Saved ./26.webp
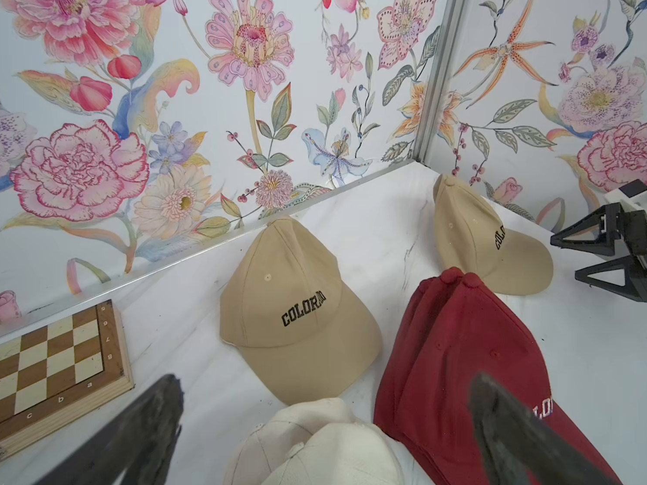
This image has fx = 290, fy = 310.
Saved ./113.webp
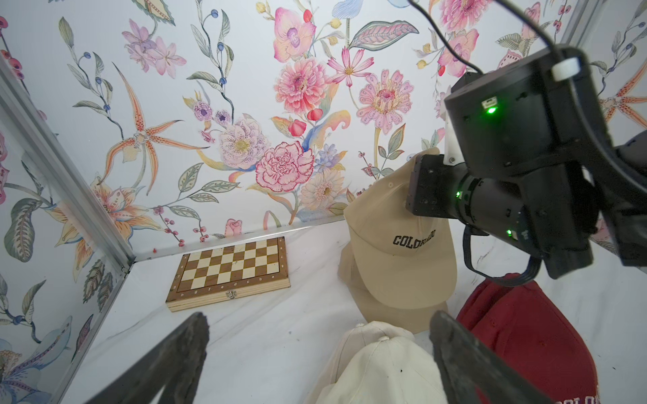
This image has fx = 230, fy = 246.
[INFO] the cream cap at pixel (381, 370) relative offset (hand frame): Right 0.069m, down 0.189m and forward 0.082m
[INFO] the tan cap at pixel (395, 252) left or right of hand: Right
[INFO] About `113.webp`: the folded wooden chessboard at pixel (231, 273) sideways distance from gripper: Left 0.189m
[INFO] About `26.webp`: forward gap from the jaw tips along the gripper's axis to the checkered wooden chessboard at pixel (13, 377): 0.150m
